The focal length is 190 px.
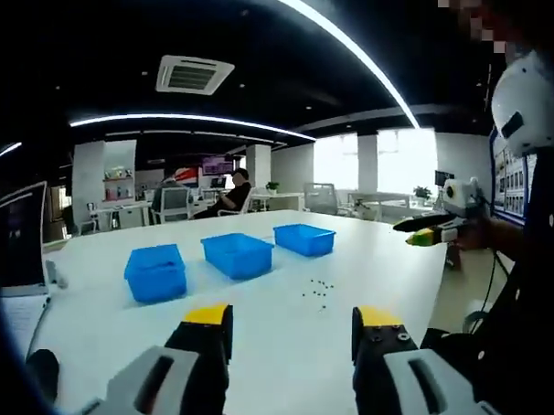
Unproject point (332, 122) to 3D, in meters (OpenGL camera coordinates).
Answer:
(1.298, 2.052, -4.194)

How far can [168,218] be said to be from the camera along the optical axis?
239.8 cm

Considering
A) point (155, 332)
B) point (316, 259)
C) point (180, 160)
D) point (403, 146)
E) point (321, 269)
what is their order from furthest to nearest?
point (180, 160) > point (403, 146) > point (316, 259) > point (321, 269) > point (155, 332)

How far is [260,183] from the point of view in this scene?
5.36 metres

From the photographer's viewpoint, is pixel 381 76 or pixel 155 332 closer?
pixel 155 332

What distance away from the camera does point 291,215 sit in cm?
120.1

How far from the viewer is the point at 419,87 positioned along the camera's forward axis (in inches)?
81.16

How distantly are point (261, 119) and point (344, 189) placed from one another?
8.922 feet

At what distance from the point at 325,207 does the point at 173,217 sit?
6.873ft

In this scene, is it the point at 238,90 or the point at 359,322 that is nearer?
the point at 359,322

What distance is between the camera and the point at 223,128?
170.31 inches

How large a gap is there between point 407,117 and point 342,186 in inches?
98.71

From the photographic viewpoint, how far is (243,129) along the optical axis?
4542mm

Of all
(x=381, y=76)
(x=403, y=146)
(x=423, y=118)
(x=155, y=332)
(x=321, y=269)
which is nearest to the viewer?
(x=155, y=332)

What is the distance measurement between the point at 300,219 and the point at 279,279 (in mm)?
687

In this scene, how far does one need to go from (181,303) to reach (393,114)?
14.469ft

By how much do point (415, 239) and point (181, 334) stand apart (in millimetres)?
311

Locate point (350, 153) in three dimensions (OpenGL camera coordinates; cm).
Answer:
(191.5, 145.6, -468.6)

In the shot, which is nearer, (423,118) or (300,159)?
(423,118)

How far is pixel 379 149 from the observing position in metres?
4.27

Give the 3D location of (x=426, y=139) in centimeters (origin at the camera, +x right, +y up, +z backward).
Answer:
(351.9, 171.4, -337.3)

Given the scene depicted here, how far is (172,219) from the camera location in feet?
7.97

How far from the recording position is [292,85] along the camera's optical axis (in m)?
2.70
